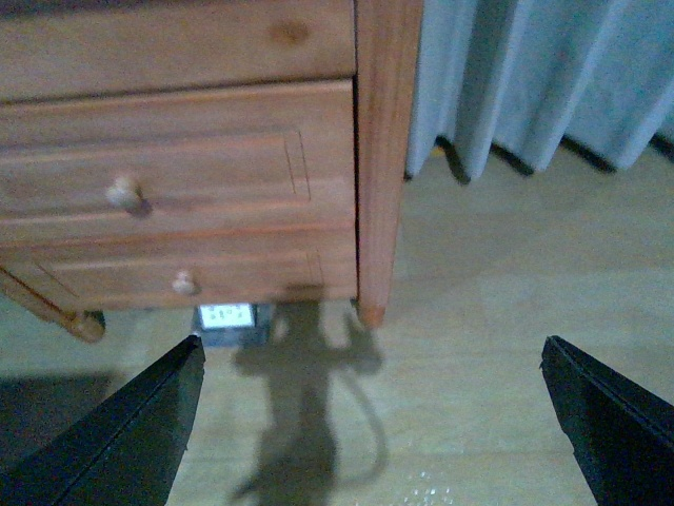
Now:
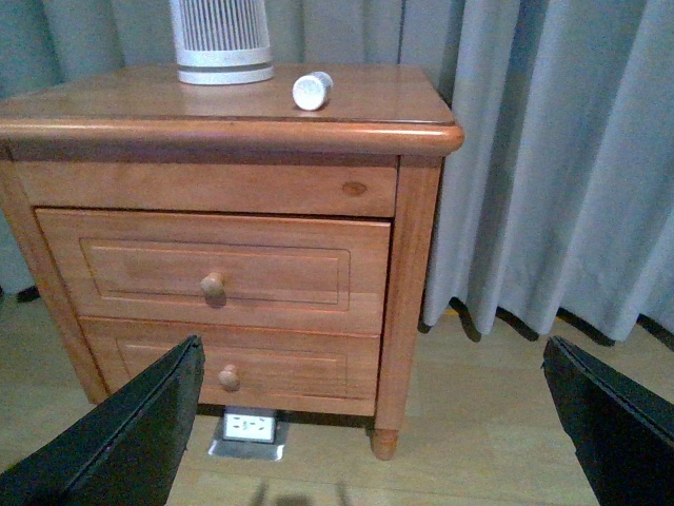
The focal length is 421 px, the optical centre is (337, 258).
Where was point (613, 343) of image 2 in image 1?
[615, 170]
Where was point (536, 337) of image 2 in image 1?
[532, 172]
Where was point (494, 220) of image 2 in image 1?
[491, 35]
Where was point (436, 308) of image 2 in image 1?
[419, 153]
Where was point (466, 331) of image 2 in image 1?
[453, 173]
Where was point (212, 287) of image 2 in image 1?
[123, 200]
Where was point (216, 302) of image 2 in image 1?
[138, 212]
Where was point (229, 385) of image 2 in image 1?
[187, 292]
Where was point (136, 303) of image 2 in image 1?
[37, 223]
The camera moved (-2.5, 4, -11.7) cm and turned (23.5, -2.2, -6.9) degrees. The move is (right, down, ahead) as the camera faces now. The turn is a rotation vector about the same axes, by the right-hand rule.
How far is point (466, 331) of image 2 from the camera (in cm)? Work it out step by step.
Same point in image 1: (453, 173)
Lens distortion: small
Without the rotation = (453, 173) rotated by (-23.5, 2.2, 6.9) degrees = (471, 364)
Shift in y = 364 - 331 = 33 px
Pixels from centre = 364 - 258 = 106 px
Depth = (focal length × move down - pixels from centre × move ahead) / shift = (421 × 4 - 106 × (-11.7)) / 33 = (1684 - (-1240.2)) / 33 = 2924.2 / 33 = 88.6 cm
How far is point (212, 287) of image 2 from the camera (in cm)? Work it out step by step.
Same point in image 1: (123, 200)
Lens distortion: small
Without the rotation = (123, 200) rotated by (-23.5, 2.2, 6.9) degrees = (138, 350)
Shift in x = 138 - 212 = -74 px
Pixels from centre = 138 - 337 = -199 px
Depth = (focal length × move right - pixels from centre × move ahead) / shift = (421 × (-2.5) - (-199) × (-11.7)) / (-74) = (-1052.5 - 2328.3) / (-74) = -3380.8 / (-74) = 45.7 cm
